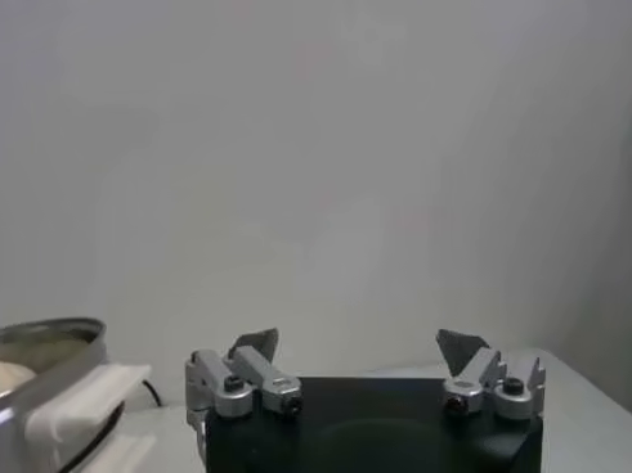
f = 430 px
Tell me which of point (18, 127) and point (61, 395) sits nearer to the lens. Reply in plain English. Going with point (61, 395).
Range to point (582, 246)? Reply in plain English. About 66.9cm.
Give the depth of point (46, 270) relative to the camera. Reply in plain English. I'd say 70.5cm.
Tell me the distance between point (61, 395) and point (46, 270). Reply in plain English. Around 48.1cm.
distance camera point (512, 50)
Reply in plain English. 63.9cm.
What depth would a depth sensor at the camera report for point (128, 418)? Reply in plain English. Maybe 69.1cm.
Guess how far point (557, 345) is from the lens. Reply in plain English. Looks like 68.5cm.
